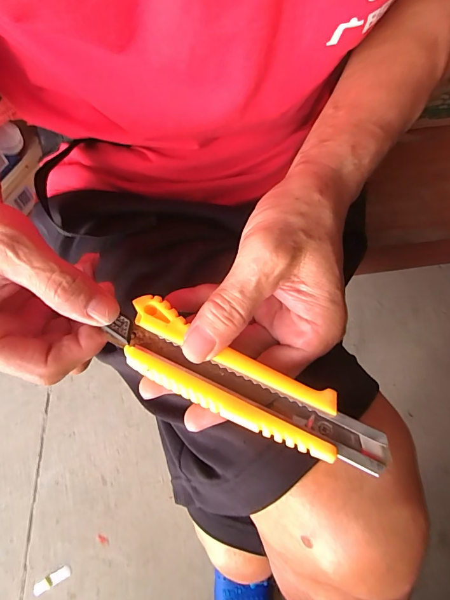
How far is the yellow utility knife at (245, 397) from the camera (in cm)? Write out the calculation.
Edge pixels: (115, 319), (386, 466)
Real size across the line of sight ≈ 15.9 cm
Apparent size = √((386 − 115)² + (466 − 319)²) = 308 px
Focal length ≈ 360 px
Distance = focal length × real size ÷ apparent size = 360 × 15.9 ÷ 308 = 18.6 cm
